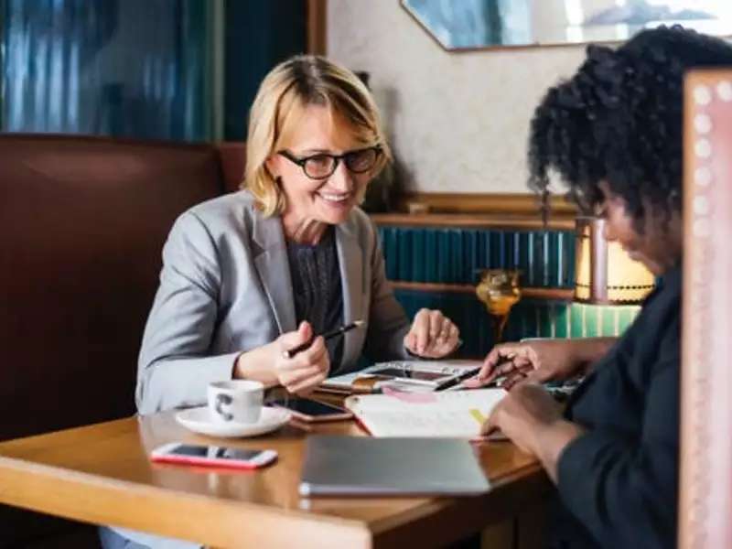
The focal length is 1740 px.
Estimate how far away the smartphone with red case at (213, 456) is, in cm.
206.1
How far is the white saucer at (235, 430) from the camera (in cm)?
219.5
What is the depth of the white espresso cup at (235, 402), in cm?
219.7
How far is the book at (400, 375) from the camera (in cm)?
258.1
